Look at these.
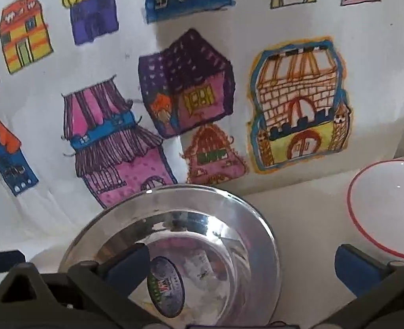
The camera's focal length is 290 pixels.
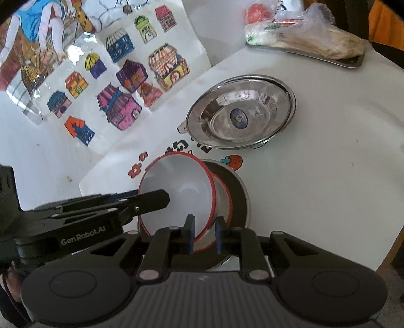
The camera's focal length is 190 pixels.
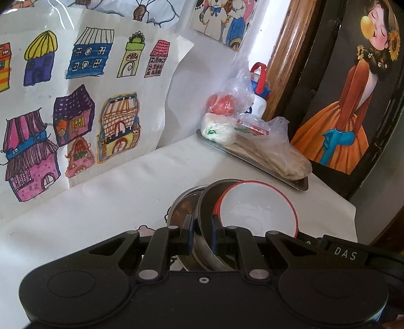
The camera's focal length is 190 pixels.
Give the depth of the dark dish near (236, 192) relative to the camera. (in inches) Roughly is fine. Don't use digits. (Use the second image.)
Seven inches

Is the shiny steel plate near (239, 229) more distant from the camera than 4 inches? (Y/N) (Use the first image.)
Y

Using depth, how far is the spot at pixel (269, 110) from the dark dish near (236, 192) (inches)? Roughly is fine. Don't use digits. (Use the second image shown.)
Six inches

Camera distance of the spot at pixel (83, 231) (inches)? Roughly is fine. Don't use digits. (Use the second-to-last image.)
Four inches

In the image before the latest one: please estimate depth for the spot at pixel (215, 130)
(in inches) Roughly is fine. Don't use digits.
Eleven inches

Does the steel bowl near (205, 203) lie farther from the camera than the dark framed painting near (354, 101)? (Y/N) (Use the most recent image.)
N

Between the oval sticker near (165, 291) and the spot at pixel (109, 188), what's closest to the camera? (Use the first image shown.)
The oval sticker near (165, 291)

